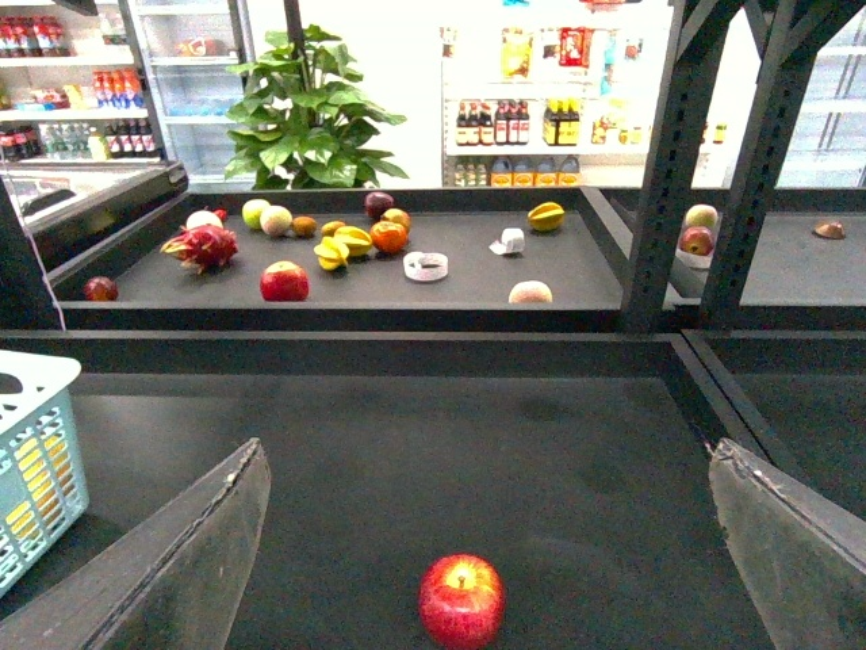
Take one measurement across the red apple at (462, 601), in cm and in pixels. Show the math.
Physical size ≈ 7.6 cm
Edges: (418, 601), (505, 601)
Size in the image = 505 - 418 = 87 px
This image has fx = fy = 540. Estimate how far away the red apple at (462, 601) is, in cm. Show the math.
Depth = focal length × physical size / size in the image = 540 × 7.6 / 87 = 47.2 cm
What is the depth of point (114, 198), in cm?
124.8
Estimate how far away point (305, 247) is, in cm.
132.3
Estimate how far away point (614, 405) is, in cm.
77.6
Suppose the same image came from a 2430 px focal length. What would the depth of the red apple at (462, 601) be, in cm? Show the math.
Depth = focal length × physical size / size in the image = 2430 × 7.6 / 87 = 212.3 cm
